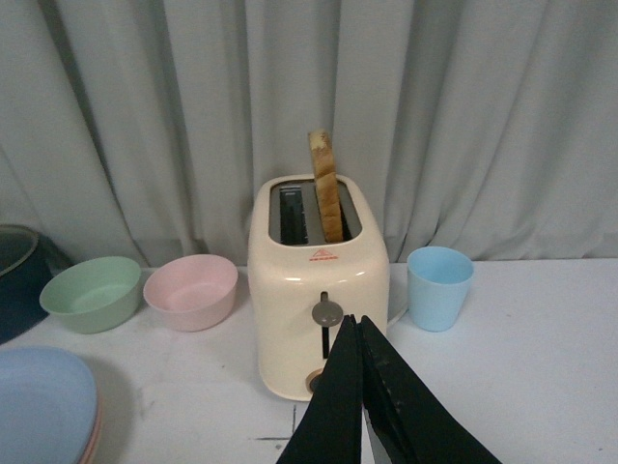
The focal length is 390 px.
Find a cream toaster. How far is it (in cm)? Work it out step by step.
Location: (307, 280)
Edge pixels: (249, 287), (388, 287)
Size in pixels = 388 − 249 = 139 px
True size ≈ 12.2 cm
Depth = focal length × true size ÷ size in pixels = 390 × 12.2 ÷ 139 = 34.2 cm
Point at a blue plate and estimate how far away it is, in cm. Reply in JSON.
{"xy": [48, 387], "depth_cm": 39.4}
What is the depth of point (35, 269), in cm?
48.8
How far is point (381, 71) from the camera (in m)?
0.397
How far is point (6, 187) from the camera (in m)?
0.496
